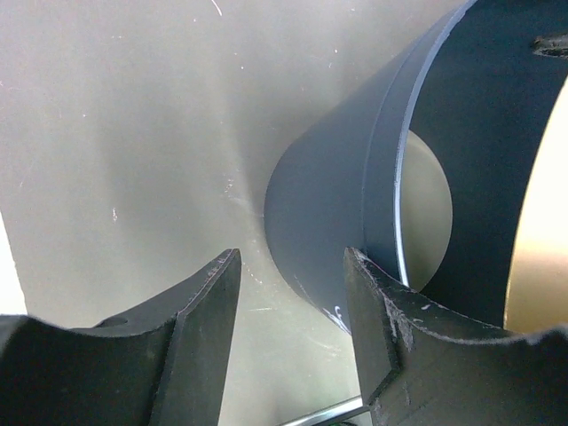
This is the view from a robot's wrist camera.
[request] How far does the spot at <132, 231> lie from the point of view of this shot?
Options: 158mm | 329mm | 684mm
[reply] 329mm
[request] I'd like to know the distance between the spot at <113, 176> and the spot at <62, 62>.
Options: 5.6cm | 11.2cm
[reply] 11.2cm
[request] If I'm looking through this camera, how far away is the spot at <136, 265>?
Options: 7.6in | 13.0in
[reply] 13.0in
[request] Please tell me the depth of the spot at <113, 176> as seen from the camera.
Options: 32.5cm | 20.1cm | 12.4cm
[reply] 32.5cm
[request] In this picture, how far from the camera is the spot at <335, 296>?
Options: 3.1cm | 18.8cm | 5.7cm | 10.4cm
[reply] 18.8cm
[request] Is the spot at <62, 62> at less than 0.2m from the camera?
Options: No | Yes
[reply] No
